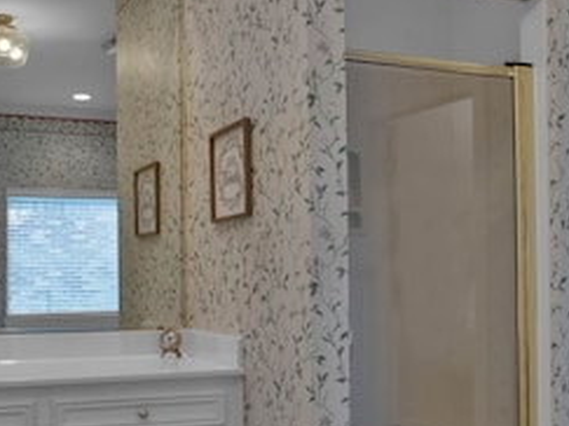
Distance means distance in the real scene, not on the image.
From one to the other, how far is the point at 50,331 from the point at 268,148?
1.11 meters

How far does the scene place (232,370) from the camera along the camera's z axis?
255 cm

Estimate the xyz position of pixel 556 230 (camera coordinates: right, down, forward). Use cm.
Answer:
(84, 6, 261)

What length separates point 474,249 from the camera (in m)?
2.61

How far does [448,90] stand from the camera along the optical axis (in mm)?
2597

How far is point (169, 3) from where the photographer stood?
310cm

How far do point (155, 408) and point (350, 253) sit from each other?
785 millimetres

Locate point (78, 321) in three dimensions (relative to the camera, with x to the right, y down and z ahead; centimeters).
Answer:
(-79, 42, 288)

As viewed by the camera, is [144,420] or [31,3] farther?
[31,3]

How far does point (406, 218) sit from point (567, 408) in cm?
80

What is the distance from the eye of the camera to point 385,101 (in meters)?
2.49

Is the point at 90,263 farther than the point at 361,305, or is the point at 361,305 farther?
the point at 90,263

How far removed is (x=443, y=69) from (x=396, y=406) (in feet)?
3.52

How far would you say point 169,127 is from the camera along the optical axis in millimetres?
3030

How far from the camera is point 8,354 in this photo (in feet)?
8.97

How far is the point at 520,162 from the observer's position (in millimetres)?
2690

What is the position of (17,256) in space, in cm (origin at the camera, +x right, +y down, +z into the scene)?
(-99, 16, 278)

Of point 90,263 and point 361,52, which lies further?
point 90,263

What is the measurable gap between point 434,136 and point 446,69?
0.22 m

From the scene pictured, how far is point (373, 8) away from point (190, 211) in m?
0.98

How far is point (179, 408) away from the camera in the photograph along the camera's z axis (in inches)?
97.4
